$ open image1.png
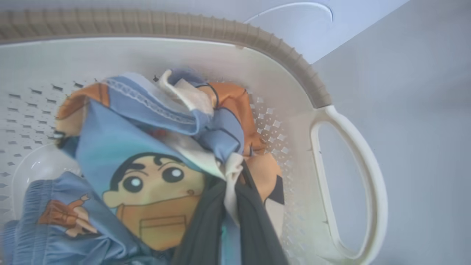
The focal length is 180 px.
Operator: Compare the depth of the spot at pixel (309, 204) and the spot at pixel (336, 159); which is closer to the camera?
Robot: spot at pixel (309, 204)
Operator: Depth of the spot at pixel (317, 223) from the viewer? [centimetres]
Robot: 14.6
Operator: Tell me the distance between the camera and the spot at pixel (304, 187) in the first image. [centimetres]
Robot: 15.3
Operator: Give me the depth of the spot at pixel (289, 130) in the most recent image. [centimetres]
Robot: 15.2
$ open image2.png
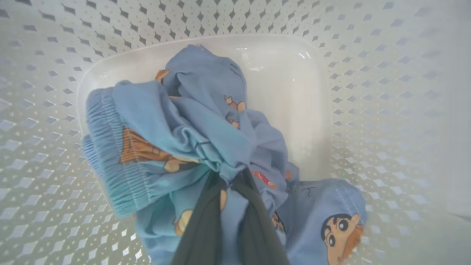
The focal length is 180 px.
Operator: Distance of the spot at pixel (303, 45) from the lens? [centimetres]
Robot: 16.2
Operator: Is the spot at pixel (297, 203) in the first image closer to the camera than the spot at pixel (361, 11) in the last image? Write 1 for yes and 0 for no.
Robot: 0
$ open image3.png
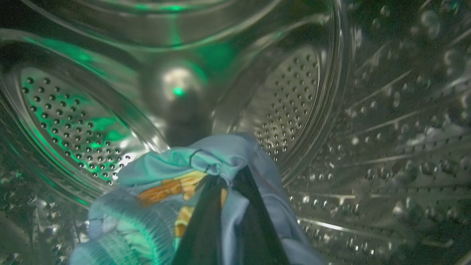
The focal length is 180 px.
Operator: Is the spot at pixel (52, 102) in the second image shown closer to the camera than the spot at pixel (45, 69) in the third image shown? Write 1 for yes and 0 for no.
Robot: 1
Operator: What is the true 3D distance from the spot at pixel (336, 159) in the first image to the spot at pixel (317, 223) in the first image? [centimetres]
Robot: 20.8
